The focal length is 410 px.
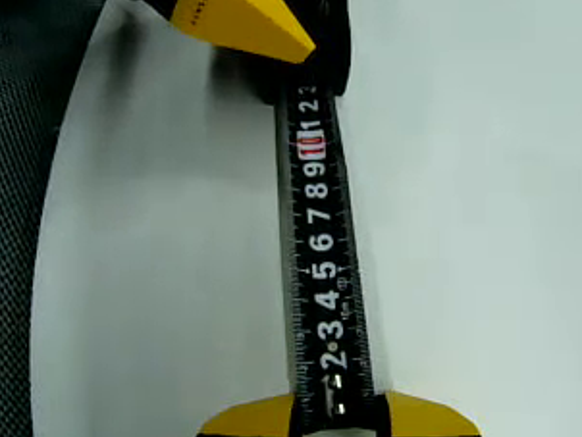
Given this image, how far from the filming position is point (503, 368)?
12.3 cm

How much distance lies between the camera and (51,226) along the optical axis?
0.577 feet

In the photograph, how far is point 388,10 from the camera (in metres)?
0.188

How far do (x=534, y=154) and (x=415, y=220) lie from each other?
62 millimetres

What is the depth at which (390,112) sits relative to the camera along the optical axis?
6.54 inches

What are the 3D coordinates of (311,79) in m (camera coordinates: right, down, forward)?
(0.008, -0.057, 0.163)

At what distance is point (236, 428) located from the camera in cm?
8.6

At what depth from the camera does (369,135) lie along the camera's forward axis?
0.164 meters

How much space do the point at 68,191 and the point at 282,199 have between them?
11.1 centimetres

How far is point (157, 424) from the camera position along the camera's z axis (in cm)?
13.6

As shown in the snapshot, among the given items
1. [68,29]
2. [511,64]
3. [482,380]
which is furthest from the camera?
[68,29]

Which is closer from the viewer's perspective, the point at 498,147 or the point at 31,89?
the point at 498,147

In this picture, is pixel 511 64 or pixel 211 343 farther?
pixel 511 64

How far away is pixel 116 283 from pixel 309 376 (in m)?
0.093

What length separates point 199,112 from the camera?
18.4cm

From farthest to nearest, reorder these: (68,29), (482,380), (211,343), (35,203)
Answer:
(68,29)
(35,203)
(211,343)
(482,380)

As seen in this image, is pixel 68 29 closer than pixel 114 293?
No

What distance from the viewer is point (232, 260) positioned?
6.09 inches

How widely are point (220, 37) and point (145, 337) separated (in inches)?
4.55

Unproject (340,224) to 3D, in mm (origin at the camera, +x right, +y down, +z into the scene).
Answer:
(15, 2, 126)

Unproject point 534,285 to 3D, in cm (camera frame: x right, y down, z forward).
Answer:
(8.9, 2.7, 13.1)

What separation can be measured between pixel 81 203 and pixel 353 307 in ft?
0.448

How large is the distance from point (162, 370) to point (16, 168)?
146 mm
